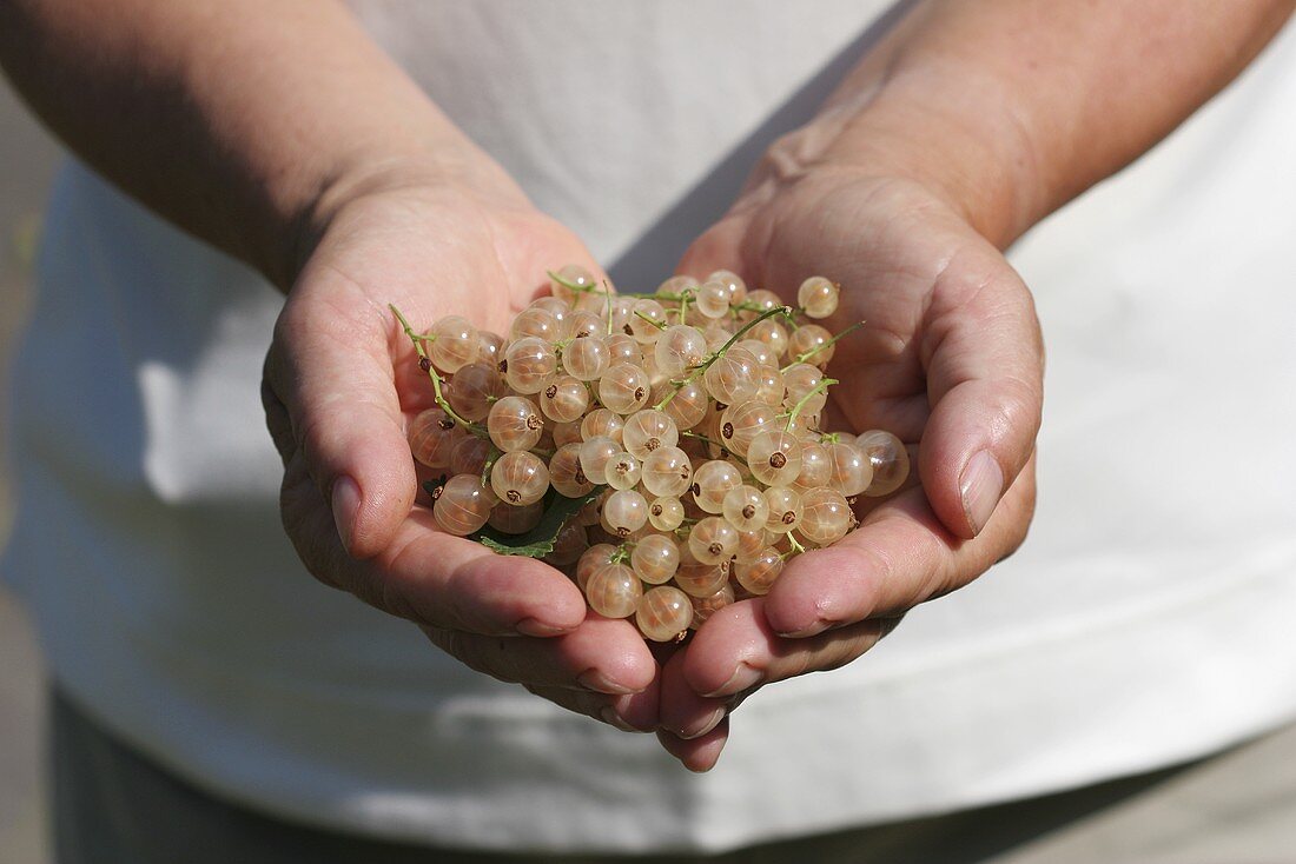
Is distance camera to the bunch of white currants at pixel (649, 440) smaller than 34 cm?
No

